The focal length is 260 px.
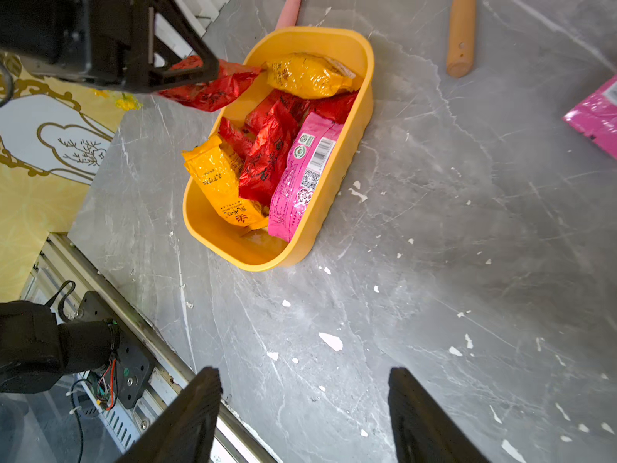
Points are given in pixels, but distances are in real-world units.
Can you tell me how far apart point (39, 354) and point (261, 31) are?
0.499 metres

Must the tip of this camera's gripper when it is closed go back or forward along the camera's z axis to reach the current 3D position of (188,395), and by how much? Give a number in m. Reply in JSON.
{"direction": "back", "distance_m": 0.020}

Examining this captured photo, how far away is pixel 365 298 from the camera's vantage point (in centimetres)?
26.6

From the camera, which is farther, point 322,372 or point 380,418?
point 322,372

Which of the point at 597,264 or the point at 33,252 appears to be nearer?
the point at 597,264

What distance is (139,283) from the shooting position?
1.288 feet

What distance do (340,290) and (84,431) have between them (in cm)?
43.4

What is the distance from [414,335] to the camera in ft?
0.799

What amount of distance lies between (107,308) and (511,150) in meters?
0.555

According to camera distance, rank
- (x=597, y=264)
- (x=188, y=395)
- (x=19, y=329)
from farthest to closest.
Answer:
(x=19, y=329) > (x=597, y=264) > (x=188, y=395)

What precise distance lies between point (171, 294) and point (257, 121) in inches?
10.00

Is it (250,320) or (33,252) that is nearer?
(250,320)

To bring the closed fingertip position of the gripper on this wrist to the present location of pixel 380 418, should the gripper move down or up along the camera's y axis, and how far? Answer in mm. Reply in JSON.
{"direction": "down", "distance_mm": 107}

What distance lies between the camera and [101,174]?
1.627ft

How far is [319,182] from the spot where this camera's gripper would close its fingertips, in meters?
0.169

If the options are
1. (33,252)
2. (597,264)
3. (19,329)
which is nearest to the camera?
(597,264)

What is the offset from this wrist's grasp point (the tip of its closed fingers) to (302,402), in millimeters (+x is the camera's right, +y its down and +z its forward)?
(-4, 113, 172)

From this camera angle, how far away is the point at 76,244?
47.8cm

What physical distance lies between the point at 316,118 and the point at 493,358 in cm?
26.0

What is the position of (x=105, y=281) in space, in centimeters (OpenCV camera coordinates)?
(-35.3, 8.0, 43.3)

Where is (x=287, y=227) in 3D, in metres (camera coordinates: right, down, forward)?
(-0.024, -0.004, 0.284)

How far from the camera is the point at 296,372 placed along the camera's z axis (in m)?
0.275

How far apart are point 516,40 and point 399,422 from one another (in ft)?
1.128

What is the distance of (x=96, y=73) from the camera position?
0.447 ft

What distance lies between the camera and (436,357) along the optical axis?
234 mm

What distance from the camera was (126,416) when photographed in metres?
0.339

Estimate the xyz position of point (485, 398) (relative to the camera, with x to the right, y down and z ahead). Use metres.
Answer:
(0.142, 0.126, 0.216)
